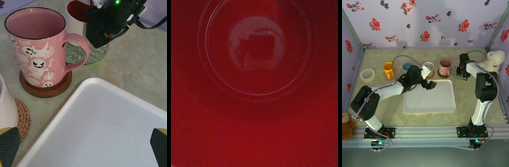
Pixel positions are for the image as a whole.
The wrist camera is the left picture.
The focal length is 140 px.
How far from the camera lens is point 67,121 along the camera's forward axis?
0.797ft

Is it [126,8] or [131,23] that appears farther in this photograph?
[131,23]

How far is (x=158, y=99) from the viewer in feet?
0.970

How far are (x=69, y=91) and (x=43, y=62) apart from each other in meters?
0.095

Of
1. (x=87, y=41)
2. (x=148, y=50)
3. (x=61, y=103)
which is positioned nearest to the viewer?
(x=61, y=103)

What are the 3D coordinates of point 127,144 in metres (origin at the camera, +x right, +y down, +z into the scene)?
(0.075, 0.103, 0.230)

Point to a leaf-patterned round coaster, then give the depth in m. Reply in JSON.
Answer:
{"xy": [94, 56], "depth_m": 0.353}

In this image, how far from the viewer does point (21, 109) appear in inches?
9.64

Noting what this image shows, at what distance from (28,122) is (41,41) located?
0.139 metres

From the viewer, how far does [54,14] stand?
0.733ft

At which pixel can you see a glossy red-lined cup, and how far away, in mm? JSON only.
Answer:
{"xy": [73, 21], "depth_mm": 299}

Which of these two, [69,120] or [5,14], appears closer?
[69,120]

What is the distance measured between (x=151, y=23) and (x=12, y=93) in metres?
0.557

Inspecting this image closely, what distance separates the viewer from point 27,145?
8.45 inches

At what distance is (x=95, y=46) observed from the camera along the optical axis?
0.989 ft

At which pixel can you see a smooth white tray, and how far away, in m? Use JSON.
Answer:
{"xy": [111, 115], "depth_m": 0.259}

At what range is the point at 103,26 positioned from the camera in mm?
243

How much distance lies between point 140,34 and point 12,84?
1.326 ft

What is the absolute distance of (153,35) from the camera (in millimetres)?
446

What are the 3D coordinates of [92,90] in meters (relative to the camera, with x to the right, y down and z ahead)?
(0.019, 0.016, 0.287)
